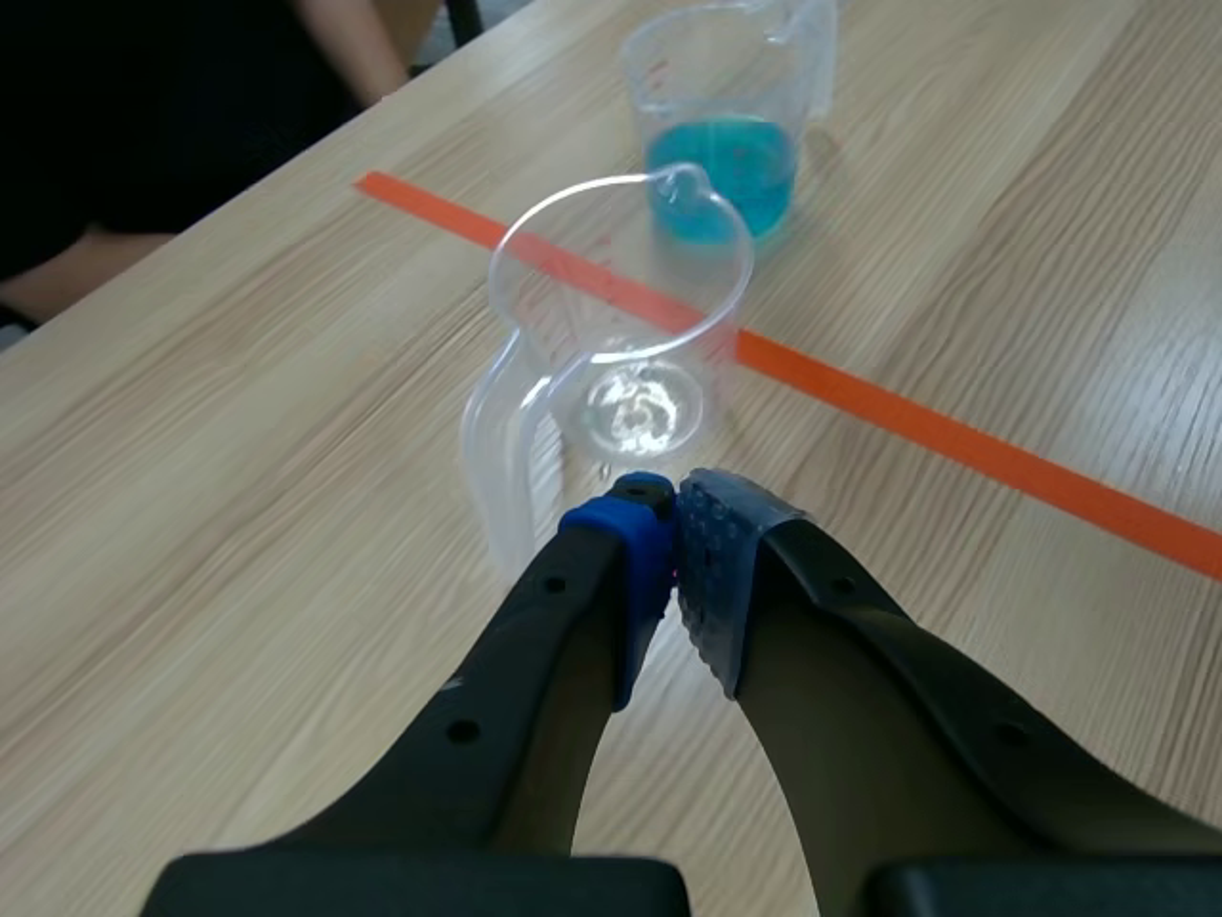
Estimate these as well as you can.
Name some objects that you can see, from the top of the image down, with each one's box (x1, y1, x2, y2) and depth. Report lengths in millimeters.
- clear plastic measuring cup: [622, 0, 838, 237], 397 mm
- orange tape strip: [357, 172, 1222, 581], 270 mm

